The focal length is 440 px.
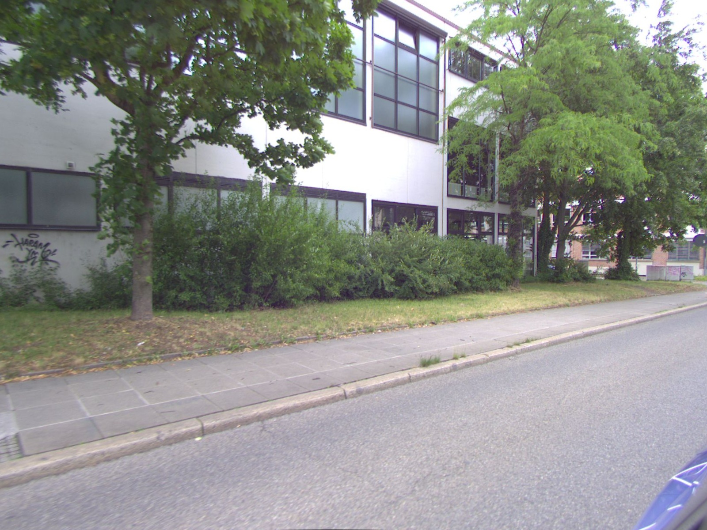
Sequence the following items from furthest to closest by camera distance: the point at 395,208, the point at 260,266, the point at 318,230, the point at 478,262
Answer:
1. the point at 395,208
2. the point at 478,262
3. the point at 318,230
4. the point at 260,266

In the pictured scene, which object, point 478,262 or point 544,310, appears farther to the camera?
point 478,262

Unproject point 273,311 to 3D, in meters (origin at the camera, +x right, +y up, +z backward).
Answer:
(-1.62, -0.90, -8.79)

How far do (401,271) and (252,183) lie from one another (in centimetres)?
551

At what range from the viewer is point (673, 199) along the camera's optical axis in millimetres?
19469

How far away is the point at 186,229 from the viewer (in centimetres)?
919

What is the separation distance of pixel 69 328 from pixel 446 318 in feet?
23.5

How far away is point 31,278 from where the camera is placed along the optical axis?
9.47m

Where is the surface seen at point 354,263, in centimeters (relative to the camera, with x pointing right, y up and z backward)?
(3, 6, -1327)

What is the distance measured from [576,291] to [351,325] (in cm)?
1272

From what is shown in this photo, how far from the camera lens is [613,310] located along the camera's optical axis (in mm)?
13165

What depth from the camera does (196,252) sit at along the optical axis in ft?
35.6

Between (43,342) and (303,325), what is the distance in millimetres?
3834

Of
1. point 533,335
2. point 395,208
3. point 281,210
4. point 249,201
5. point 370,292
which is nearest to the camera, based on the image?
point 533,335

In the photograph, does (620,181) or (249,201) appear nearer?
(249,201)

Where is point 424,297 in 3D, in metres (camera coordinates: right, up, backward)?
(2.11, -0.94, -13.23)

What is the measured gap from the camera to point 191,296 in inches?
360

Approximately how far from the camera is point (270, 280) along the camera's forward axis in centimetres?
947

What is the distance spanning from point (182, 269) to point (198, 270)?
0.46m

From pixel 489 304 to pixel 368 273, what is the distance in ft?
12.3

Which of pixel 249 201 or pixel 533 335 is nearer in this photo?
pixel 533 335

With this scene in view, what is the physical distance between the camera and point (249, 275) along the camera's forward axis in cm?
922

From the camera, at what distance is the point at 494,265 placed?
1628 cm
